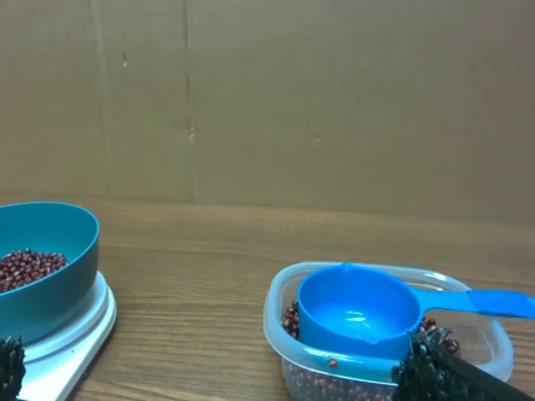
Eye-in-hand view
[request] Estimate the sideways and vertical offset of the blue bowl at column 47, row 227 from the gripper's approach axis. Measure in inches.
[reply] 6.9 inches to the left, 4.3 inches down.
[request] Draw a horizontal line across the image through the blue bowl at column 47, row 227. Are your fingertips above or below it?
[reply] Below.
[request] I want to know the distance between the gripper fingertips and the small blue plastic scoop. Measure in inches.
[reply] 10.3 inches.
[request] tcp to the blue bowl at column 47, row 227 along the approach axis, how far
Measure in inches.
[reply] 11.4 inches.
